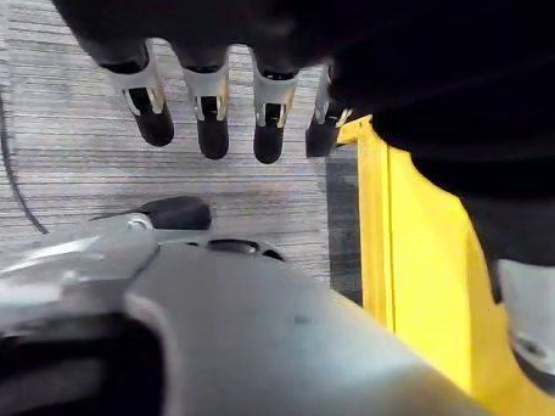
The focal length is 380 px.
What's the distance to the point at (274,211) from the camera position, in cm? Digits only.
64.1
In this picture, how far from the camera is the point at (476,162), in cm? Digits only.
7.5
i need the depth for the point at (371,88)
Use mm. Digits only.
70
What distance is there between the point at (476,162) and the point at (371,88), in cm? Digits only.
2.5
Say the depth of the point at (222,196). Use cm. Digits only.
61.3
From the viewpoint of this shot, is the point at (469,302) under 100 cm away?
yes
